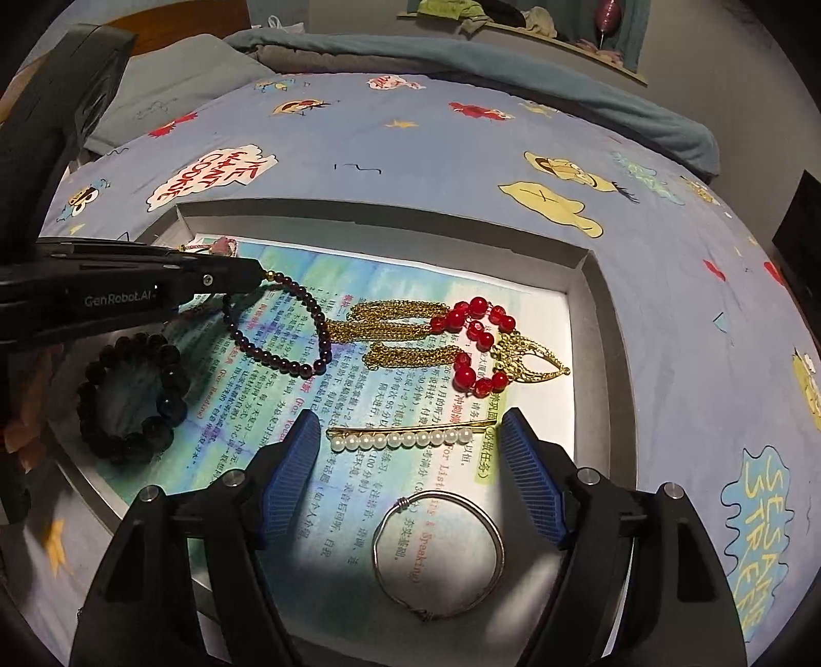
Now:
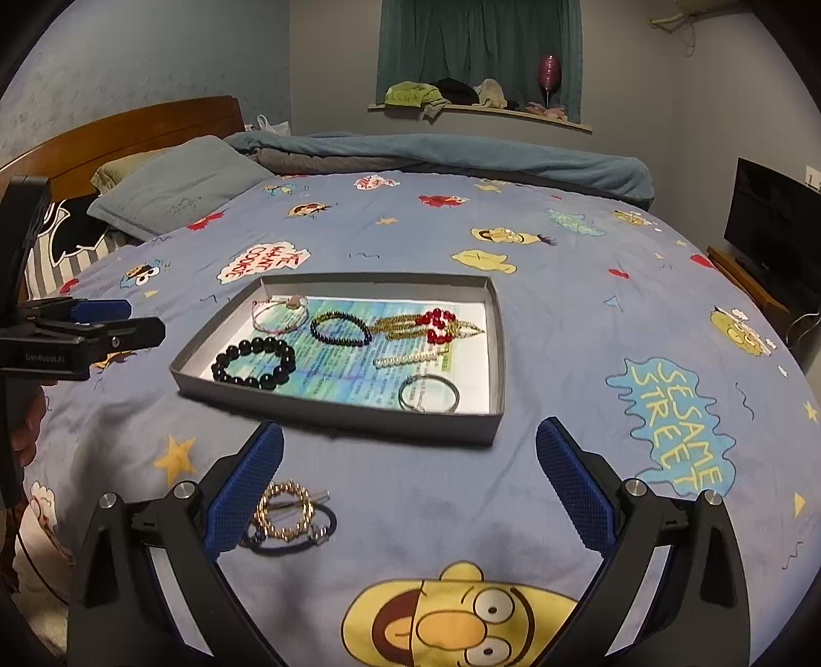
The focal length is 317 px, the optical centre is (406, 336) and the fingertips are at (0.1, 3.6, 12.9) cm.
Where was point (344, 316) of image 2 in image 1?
[292, 288]
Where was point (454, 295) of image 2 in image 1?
[513, 268]
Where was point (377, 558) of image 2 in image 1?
out of view
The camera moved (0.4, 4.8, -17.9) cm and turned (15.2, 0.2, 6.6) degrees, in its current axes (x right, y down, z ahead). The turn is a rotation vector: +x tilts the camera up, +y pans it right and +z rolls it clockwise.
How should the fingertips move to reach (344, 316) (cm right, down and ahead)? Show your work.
In image 1: (292, 288)
Lens distortion: small
Corrected for the turn = (292, 288) rotated by (-15.2, -0.2, -6.6) degrees = (291, 386)
Parallax in y = 386 - 316 = 70 px
Pixels from centre = 386 - 336 = 50 px
Depth = (focal length · move down - pixels from centre · move ahead) / parallax = (317 · 4.8 - 50 · (-17.9)) / 70 = (1521.6 - (-895)) / 70 = 2416.6 / 70 = 34.5 cm
Right of the camera = (x - centre x) · depth / focal length = (344 - 406) · 34.5 / 317 = -6.7 cm
Down from the camera = (y - centre y) · depth / focal length = (316 - 336) · 34.5 / 317 = -2.2 cm
From the fingertips = (right, down, depth) - fingertips = (-6.7, -2.2, 34.5) - (0.1, 3.6, 12.9) = (-6.8, -5.8, 21.6) cm
Would closing now pinch that exact spot? no
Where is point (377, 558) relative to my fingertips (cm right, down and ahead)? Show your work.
In image 1: out of view, so can't triangulate
Estimated depth ≈ 14.8 cm
Right of the camera ≈ -1.6 cm
Down from the camera ≈ 12.8 cm
From the fingertips = (right, down, depth) - fingertips = (-1.6, 12.8, 14.8) - (0.1, 3.6, 12.9) = (-1.7, 9.2, 1.9) cm
Would closing now pinch that exact spot? no
